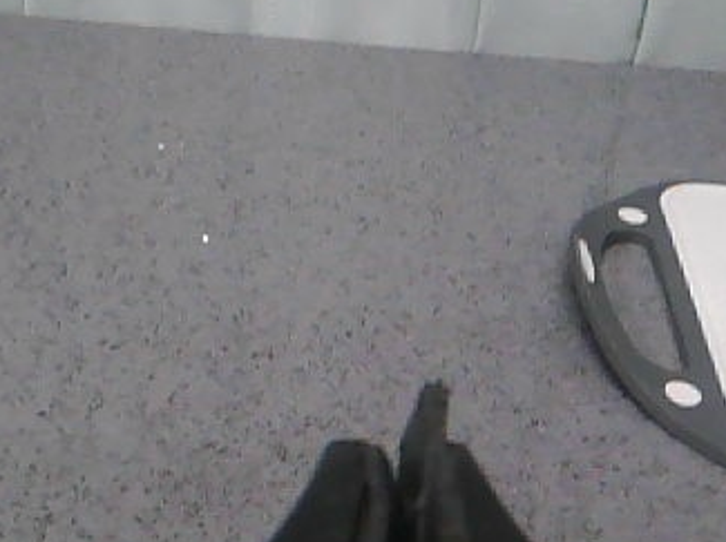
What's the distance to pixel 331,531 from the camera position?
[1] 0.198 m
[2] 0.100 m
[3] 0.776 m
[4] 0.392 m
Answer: [2]
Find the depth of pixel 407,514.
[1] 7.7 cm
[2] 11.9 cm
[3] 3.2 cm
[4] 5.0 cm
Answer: [2]
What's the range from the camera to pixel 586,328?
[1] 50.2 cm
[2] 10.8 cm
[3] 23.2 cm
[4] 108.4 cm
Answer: [1]
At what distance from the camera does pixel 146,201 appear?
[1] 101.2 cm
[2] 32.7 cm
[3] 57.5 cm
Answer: [3]
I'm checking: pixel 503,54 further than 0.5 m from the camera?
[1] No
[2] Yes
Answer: [2]
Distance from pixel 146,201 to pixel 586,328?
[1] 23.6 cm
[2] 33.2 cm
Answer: [1]
